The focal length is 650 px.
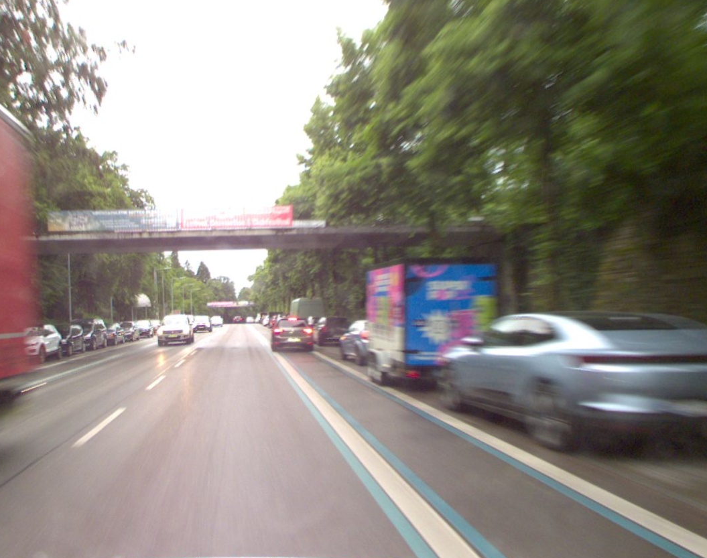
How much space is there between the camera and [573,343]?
768 cm

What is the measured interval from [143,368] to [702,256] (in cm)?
1578

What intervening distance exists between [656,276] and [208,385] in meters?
14.6

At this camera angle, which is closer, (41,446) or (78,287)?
(41,446)

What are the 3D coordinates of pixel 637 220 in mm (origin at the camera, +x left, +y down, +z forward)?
(-8221, -1685, 22190)

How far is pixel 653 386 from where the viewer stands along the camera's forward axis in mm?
7152

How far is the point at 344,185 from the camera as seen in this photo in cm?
2380

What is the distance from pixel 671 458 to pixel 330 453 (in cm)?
340

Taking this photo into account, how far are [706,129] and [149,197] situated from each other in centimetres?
3947

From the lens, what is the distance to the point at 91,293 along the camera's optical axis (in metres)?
50.6

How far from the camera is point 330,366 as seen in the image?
1887 cm

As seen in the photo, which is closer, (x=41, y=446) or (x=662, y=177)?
(x=41, y=446)

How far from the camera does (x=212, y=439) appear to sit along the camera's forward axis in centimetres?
771

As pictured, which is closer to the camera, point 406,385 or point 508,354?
point 508,354

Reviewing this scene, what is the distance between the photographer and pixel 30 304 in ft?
24.8

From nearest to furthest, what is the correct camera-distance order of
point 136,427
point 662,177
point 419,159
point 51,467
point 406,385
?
point 51,467, point 136,427, point 406,385, point 419,159, point 662,177

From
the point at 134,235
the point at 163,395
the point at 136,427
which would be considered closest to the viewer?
the point at 136,427

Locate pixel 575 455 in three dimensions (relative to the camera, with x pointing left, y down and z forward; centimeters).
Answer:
(-220, 185, 737)

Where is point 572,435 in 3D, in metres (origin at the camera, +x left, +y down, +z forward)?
(-2.21, 1.66, 7.51)

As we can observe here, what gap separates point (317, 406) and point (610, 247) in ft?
54.5

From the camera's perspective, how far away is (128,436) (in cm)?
772

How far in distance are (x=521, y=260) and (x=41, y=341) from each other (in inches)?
988

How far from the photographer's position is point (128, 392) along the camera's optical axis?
12.5 meters
